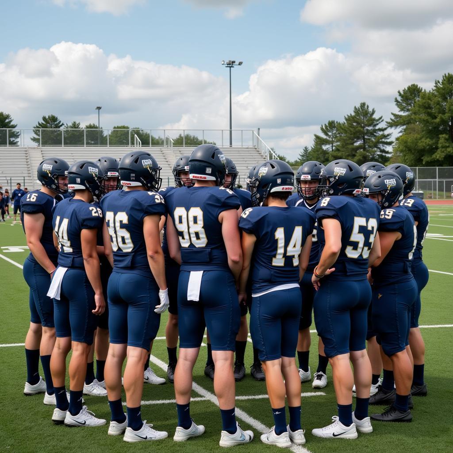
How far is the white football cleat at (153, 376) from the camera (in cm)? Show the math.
Endpoints: (145, 369), (163, 384)
Actual span: about 24.7 cm
Apparent span = sqrt((163 - 145)^2 + (384 - 369)^2) = 23 px
Focal length: about 540 px
Depth = focal length * actual span / apparent span = 540 * 24.7 / 23 = 579.9 cm
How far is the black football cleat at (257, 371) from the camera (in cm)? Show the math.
Endpoints: (254, 361), (259, 381)
Actual span: about 21.9 cm
Apparent span = sqrt((259 - 254)^2 + (381 - 361)^2) = 21 px
Depth = focal length * actual span / apparent span = 540 * 21.9 / 21 = 563.1 cm
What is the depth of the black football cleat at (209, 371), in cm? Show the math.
Endpoints: (212, 363), (211, 380)
Actual span: about 18.7 cm
Apparent span = sqrt((212 - 211)^2 + (380 - 363)^2) = 17 px
Depth = focal length * actual span / apparent span = 540 * 18.7 / 17 = 594.0 cm
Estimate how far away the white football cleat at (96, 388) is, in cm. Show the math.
Endpoints: (82, 390), (106, 390)
Actual span: about 23.9 cm
Apparent span = 106 - 82 = 24 px
Depth = focal length * actual span / apparent span = 540 * 23.9 / 24 = 537.8 cm
